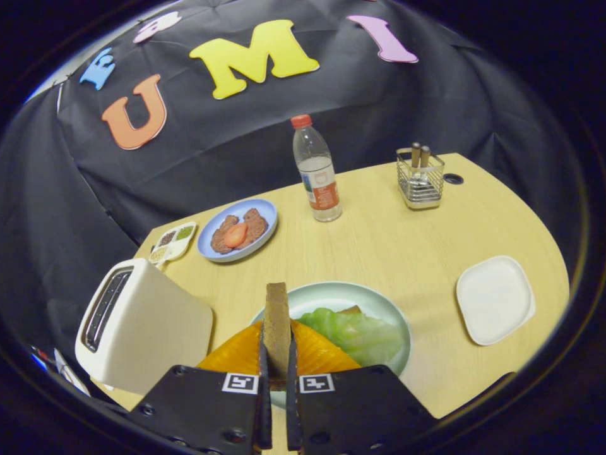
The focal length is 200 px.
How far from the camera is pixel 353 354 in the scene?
0.570 feet

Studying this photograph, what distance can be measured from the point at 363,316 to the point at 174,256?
0.47 metres

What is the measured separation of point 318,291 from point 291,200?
0.33m

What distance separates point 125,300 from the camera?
0.455 ft

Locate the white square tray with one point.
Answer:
[495, 299]

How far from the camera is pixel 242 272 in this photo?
369mm

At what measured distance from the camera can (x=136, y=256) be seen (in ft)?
1.79

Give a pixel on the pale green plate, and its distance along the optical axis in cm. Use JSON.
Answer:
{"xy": [396, 316], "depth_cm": 20.3}

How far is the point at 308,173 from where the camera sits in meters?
0.35

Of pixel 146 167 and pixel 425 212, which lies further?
pixel 146 167

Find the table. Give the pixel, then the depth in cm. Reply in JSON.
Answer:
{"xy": [408, 246], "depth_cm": 30.9}

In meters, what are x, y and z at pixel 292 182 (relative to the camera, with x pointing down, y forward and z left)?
(-0.186, 0.726, 0.036)

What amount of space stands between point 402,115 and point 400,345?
2.438 ft

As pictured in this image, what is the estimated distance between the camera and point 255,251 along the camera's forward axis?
16.15 inches

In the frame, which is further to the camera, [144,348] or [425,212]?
[425,212]

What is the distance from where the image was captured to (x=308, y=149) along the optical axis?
31.9 cm

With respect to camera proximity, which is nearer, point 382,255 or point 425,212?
point 382,255

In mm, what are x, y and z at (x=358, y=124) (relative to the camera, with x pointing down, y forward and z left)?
(-392, 577, -194)

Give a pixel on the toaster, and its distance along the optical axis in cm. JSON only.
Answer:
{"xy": [143, 325], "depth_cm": 14.4}

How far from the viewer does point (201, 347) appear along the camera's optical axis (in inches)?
8.47

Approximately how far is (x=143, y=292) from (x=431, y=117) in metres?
0.94

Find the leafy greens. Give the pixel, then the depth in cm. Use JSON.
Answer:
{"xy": [361, 335], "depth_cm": 19.1}
